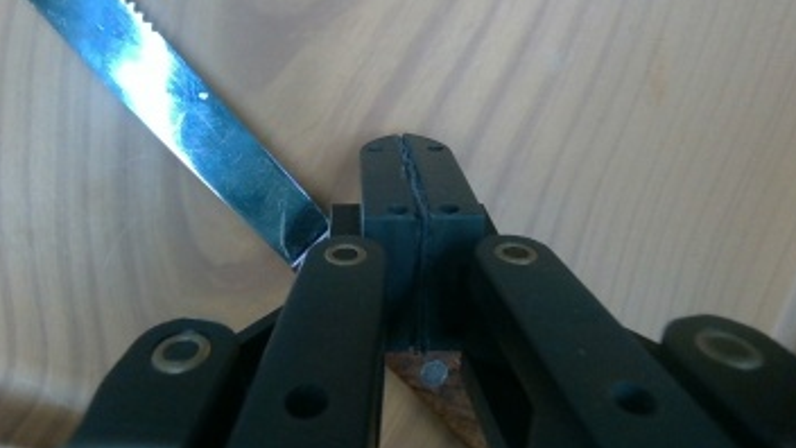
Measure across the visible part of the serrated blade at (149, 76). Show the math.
True size: about 1.5 cm
Endpoints: (122, 102), (175, 53)
Size in pixels = sqrt((175 - 122)^2 + (102 - 53)^2) = 72 px
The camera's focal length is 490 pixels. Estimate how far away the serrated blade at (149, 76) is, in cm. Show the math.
Distance from the camera = focal length * true size / size in pixels = 490 * 1.5 / 72 = 10.2 cm
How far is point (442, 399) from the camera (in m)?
0.106
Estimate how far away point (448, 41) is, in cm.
10.5
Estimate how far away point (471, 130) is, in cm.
10.8
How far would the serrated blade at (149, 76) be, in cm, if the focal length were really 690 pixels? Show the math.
Distance from the camera = focal length * true size / size in pixels = 690 * 1.5 / 72 = 14.4 cm
